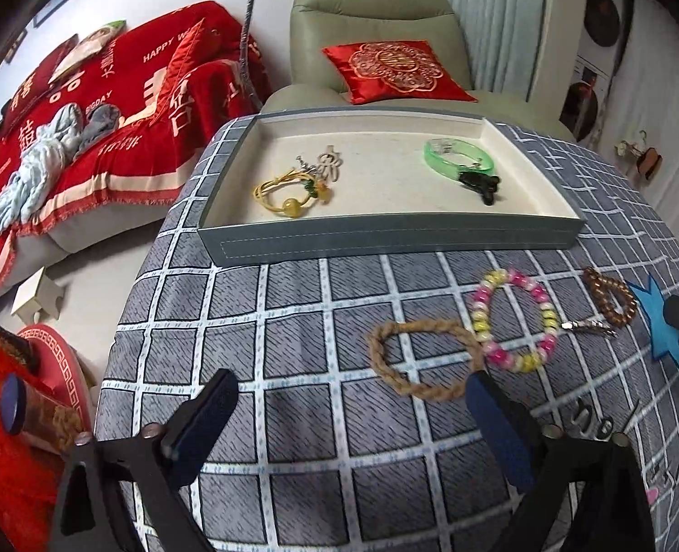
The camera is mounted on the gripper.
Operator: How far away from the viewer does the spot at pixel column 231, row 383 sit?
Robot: 10.0 cm.
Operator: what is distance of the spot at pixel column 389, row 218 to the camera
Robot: 15.8 cm.
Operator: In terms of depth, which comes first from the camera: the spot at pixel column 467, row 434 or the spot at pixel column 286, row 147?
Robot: The spot at pixel column 467, row 434.
